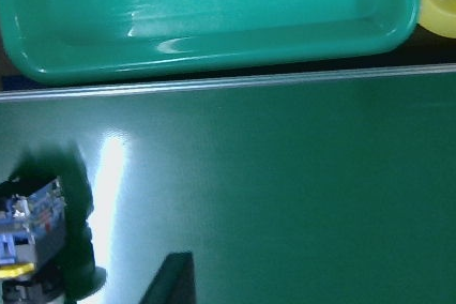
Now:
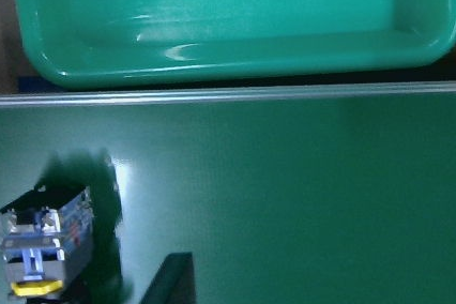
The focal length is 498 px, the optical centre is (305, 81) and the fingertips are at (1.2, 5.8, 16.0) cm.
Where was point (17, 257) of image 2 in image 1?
out of view
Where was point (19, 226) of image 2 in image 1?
out of view
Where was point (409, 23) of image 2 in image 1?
[370, 12]
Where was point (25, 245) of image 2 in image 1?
out of view
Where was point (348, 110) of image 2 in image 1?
[319, 96]
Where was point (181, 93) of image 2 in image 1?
[154, 85]
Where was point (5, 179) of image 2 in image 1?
out of view
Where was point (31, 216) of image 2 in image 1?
[3, 204]
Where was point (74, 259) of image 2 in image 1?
[45, 244]
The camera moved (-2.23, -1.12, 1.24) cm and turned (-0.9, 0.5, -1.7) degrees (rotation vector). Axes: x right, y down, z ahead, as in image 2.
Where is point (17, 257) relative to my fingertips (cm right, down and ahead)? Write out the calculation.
In image 1: out of view, so can't triangulate
Depth ≈ 22.8 cm
Right of the camera = (x - centre x) × depth / focal length = (17 - 305) × 22.8 / 498 = -13.2 cm
Down from the camera = (y - centre y) × depth / focal length = (257 - 81) × 22.8 / 498 = 8.1 cm
From the fingertips = (right, down, depth) - fingertips = (-13.2, 8.1, 22.8) - (1.2, 5.8, 16.0) = (-14.4, 2.3, 6.8) cm
If I closed now, would that point be between the fingertips? no
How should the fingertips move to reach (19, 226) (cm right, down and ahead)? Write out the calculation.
In image 1: out of view, so can't triangulate
Depth ≈ 22.7 cm
Right of the camera = (x - centre x) × depth / focal length = (19 - 305) × 22.7 / 498 = -13.0 cm
Down from the camera = (y - centre y) × depth / focal length = (226 - 81) × 22.7 / 498 = 6.6 cm
From the fingertips = (right, down, depth) - fingertips = (-13.0, 6.6, 22.7) - (1.2, 5.8, 16.0) = (-14.2, 0.8, 6.7) cm
If I closed now, would that point be between the fingertips? no
